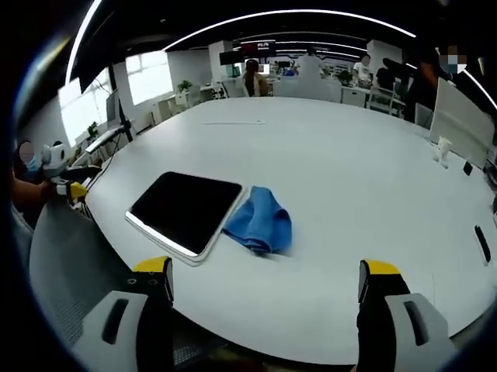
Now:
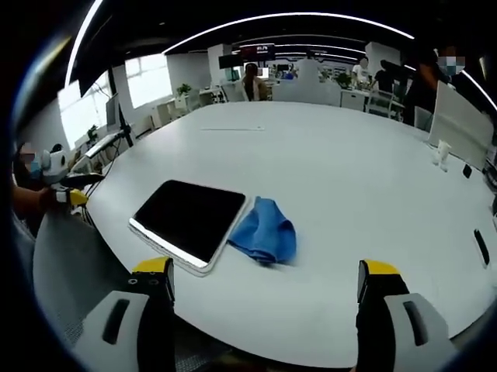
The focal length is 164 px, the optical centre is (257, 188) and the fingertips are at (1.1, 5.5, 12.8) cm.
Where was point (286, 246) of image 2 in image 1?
[281, 235]
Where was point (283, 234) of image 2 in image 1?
[278, 223]
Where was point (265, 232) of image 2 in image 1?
[261, 220]
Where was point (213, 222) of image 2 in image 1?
[208, 211]
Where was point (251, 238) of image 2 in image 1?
[246, 227]
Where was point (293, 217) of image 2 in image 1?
[290, 209]
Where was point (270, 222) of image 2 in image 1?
[265, 211]
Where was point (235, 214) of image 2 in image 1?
[231, 203]
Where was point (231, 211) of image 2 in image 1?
[227, 201]
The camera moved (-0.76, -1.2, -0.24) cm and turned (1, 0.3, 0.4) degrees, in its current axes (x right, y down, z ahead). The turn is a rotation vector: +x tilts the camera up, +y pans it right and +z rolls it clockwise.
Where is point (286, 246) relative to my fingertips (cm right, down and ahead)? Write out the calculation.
In image 1: (281, 235)
Lens distortion: small
With the camera's turn undone = (281, 235) rotated by (-1, -0.3, -0.4) degrees = (281, 238)
Shift in y = 238 − 246 = -8 px, too small to triangulate
Depth ≈ 20.7 cm
Right of the camera ≈ 3.9 cm
Down from the camera ≈ 7.8 cm
Offset = (right, down, depth) − fingertips = (3.9, 7.8, 20.7) − (1.1, 5.5, 12.8) = (2.8, 2.3, 7.9) cm
Would the fingertips close on that exact spot? no
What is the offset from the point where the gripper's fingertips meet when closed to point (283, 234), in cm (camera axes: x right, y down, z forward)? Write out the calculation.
In image 1: (278, 223)
Lens distortion: small
With the camera's turn undone = (278, 223) rotated by (-1, -0.3, -0.4) degrees = (277, 226)
Shift in y = 226 − 234 = -8 px, too small to triangulate
Depth ≈ 21.7 cm
Right of the camera ≈ 3.6 cm
Down from the camera ≈ 6.4 cm
Offset = (right, down, depth) − fingertips = (3.6, 6.4, 21.7) − (1.1, 5.5, 12.8) = (2.5, 0.9, 8.9) cm
Would the fingertips close on that exact spot? no
